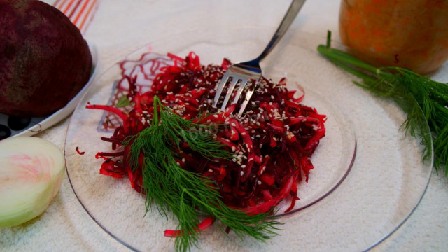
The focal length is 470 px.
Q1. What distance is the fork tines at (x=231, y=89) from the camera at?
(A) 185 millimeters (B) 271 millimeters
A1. B

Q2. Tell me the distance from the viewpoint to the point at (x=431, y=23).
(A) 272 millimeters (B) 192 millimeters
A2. A

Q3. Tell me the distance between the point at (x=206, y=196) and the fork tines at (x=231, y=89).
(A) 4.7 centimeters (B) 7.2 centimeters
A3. B

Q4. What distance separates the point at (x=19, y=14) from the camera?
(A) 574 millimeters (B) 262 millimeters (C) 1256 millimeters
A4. B

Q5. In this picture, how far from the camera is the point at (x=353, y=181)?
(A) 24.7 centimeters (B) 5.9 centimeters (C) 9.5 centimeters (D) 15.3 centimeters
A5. A

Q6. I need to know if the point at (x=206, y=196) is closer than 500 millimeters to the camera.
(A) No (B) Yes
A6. B

